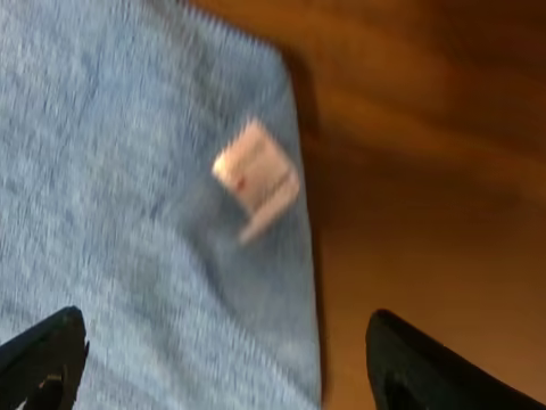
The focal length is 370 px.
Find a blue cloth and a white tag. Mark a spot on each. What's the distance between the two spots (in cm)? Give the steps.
Blue cloth: at (55, 109), depth ≈ 14.8 cm
White tag: at (254, 170), depth ≈ 14.3 cm
Gap in the image plane ≈ 8.3 cm
Depth gap = 14.8 − 14.3 = 0.5 cm
Distance = √(gap in the image plane² + depth gap²) = √(8.3² + 0.5²) = 8.3 cm
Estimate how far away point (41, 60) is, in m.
0.147
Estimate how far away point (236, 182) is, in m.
0.144
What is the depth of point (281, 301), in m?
0.145
